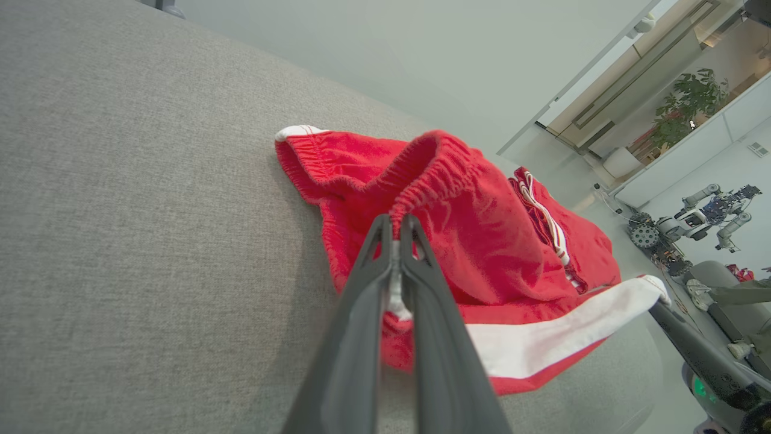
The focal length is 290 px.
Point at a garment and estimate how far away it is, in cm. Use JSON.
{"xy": [499, 240], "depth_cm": 17.3}
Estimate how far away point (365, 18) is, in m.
0.60
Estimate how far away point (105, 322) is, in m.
0.12
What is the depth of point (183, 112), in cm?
19.7
